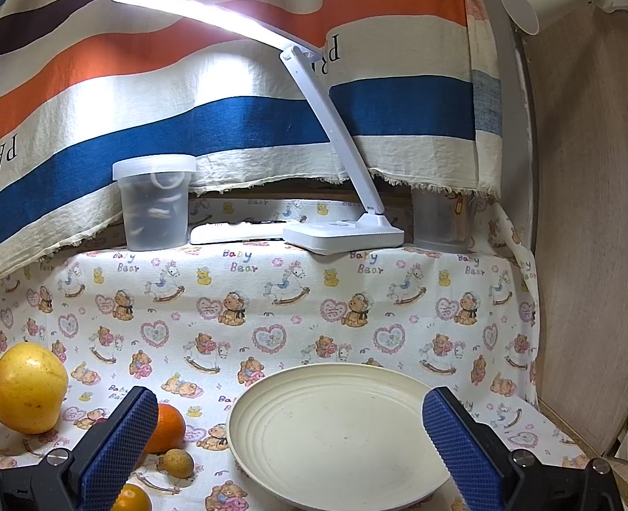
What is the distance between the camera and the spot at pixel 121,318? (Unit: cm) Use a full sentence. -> The camera sees the spot at pixel 121,318 at a depth of 31.6 cm.
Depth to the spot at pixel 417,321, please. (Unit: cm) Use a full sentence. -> The spot at pixel 417,321 appears at a camera distance of 33.8 cm.
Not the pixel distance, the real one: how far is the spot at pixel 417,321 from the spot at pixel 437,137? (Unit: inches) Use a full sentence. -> The actual distance between the spot at pixel 417,321 and the spot at pixel 437,137 is close to 7.7 in.
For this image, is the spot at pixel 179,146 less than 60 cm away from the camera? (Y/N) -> Y.
